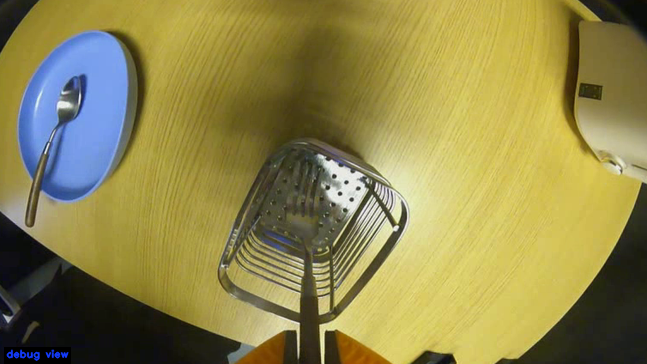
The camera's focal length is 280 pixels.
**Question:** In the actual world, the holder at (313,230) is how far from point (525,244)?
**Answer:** 23cm.

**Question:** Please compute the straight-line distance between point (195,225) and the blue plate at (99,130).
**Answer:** 16cm.

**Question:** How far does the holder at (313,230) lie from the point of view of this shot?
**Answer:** 23cm.

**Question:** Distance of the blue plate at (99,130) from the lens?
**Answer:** 22cm.

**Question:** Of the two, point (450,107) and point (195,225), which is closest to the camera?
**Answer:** Point (450,107).

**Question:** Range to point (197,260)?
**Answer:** 26cm.

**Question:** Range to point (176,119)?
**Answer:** 23cm.

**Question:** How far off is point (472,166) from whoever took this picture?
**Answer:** 22cm.

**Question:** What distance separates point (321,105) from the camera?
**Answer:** 22cm.

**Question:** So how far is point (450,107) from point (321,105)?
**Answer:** 11cm.

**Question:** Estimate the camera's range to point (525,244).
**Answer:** 24cm.

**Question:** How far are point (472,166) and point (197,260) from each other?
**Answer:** 28cm.

